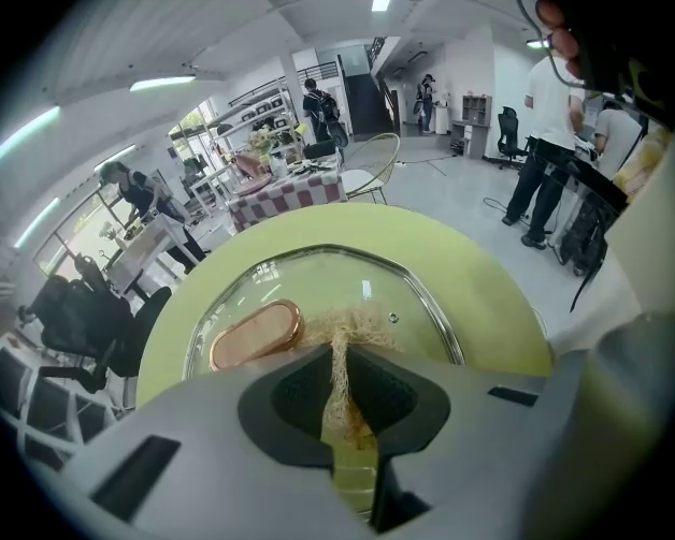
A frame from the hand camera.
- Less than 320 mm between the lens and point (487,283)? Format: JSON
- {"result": true}
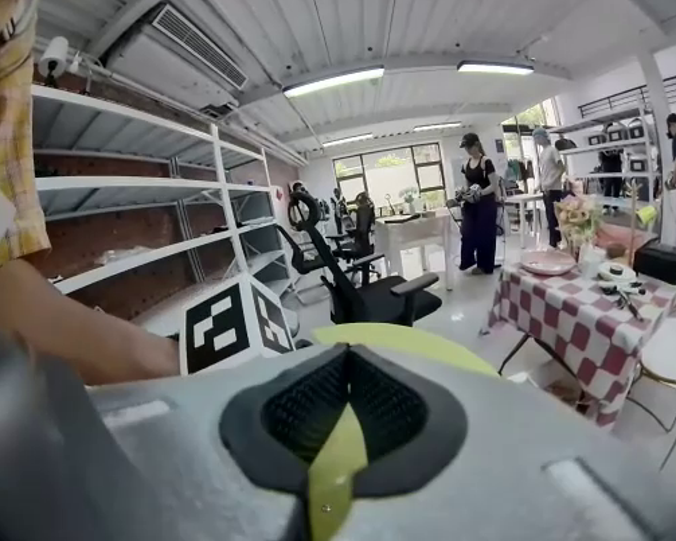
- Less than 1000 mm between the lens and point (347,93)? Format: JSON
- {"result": false}
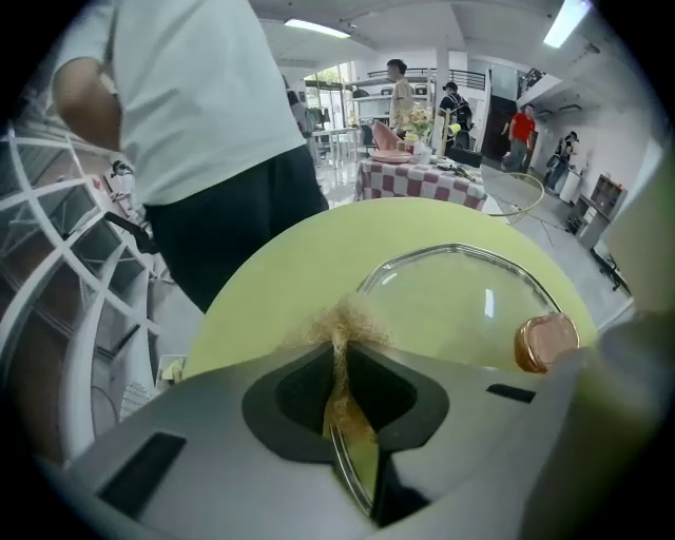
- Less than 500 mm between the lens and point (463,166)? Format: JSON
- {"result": false}
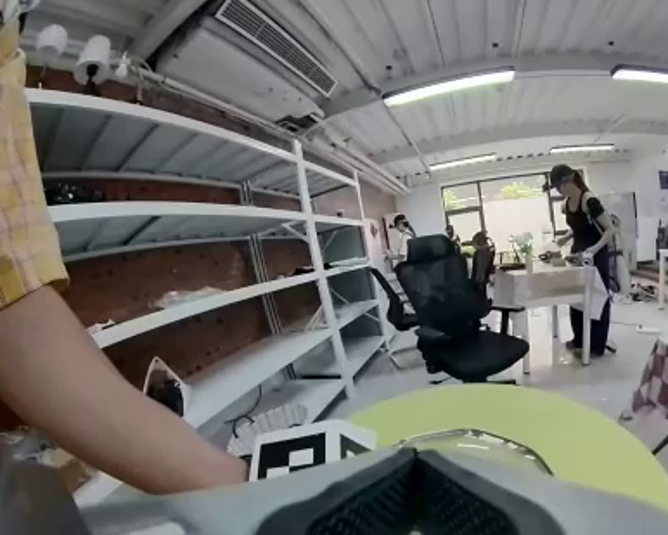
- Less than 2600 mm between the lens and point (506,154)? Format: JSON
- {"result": false}
